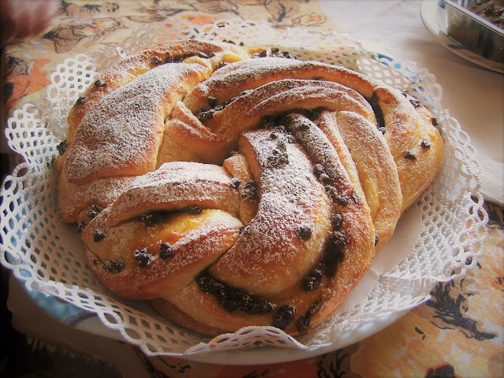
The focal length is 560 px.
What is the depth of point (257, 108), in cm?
41.7
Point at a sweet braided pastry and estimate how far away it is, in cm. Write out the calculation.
Position in the image: (240, 182)
Opposite edges: (61, 185), (435, 172)
Size in the image = √((435 − 61)² + (185 − 172)²) = 374 px
Physical size ≈ 26.0 cm
Distance from the camera = focal length × physical size / size in the image = 560 × 26.0 / 374 = 38.9 cm
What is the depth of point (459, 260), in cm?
35.8
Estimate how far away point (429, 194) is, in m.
0.426
